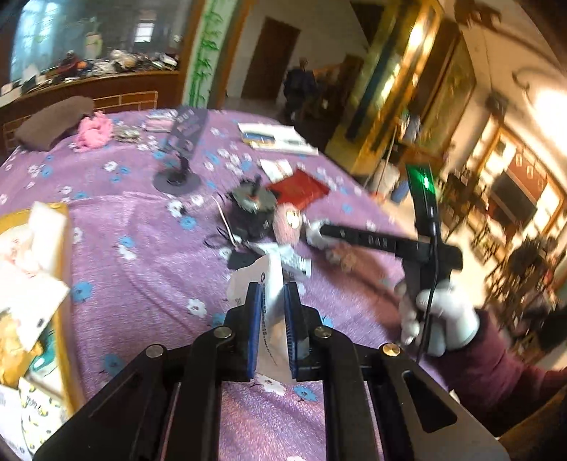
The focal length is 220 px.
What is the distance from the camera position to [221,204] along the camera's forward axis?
1.047ft

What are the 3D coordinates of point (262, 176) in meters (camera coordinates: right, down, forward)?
(-0.039, -0.103, 0.421)

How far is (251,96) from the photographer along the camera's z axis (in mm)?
3987

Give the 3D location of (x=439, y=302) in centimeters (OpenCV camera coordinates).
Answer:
(16.5, 7.4, 18.4)

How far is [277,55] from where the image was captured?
11.634ft

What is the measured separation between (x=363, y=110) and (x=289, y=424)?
2302 mm

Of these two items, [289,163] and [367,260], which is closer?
[367,260]

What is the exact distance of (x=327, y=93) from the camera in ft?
9.693

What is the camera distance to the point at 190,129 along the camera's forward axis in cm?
28.2

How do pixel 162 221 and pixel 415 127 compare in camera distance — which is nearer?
pixel 162 221

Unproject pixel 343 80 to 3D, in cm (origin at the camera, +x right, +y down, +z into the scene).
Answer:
(96.9, -233.1, 284.4)

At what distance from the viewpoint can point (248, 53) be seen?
10.664 feet

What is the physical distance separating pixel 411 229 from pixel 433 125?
68.36 inches

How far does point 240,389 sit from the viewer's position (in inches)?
5.94

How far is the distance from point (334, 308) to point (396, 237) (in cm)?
11.1

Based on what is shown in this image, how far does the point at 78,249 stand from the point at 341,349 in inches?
10.91

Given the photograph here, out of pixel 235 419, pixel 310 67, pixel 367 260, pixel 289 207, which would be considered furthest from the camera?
pixel 310 67

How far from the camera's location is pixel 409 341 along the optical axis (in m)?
0.212

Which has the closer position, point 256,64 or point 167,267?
point 167,267

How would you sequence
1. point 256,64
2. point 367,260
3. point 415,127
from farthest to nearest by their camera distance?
point 256,64, point 415,127, point 367,260

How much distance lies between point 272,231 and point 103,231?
0.221 meters

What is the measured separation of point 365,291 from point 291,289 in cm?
21.0

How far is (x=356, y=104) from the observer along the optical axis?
189.7 centimetres
